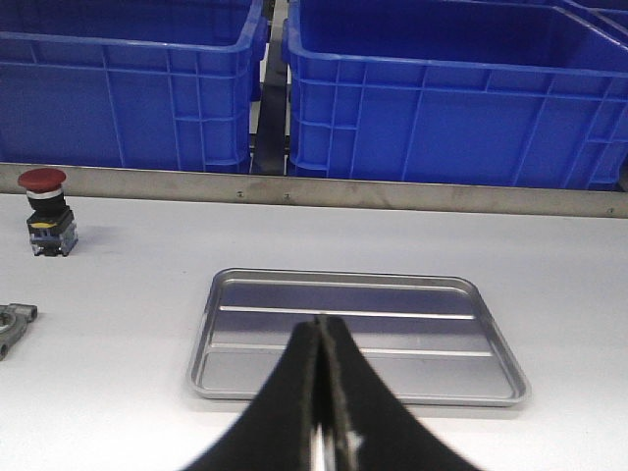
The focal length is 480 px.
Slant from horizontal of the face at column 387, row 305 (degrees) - 1 degree
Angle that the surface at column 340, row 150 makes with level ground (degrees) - 81 degrees
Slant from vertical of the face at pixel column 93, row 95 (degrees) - 10 degrees
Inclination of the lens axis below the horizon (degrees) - 30 degrees
